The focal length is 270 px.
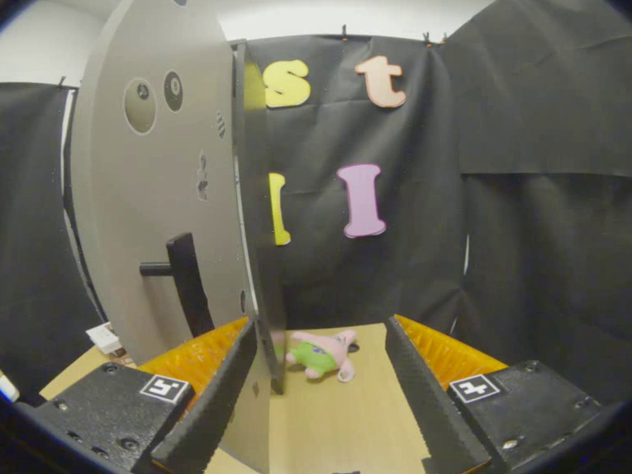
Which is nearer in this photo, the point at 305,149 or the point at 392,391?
the point at 392,391

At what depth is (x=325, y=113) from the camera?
95.6 centimetres

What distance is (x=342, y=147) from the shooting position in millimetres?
973

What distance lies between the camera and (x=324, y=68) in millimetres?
915

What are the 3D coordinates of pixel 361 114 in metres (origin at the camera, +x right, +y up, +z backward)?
(0.178, 0.546, -0.945)

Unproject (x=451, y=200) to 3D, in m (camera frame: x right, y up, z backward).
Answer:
(0.550, 0.166, -0.993)

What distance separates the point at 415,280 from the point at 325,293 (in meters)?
0.38

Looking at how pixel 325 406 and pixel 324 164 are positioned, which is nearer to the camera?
pixel 325 406

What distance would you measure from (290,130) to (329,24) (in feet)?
2.19

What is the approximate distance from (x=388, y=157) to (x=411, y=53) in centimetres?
60.9

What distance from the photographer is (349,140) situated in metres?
0.97

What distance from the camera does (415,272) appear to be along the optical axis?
1.06 m

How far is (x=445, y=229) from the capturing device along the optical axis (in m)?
1.02

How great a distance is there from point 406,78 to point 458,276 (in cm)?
100.3

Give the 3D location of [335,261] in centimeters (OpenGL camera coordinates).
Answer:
(7.5, -11.1, -106.1)

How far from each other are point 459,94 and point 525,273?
0.87m

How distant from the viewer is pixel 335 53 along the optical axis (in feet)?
2.96

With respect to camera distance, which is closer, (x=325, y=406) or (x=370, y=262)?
(x=325, y=406)

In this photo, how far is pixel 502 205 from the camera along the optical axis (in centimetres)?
81.9

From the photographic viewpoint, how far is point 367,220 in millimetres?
1026

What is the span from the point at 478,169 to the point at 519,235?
1.114ft
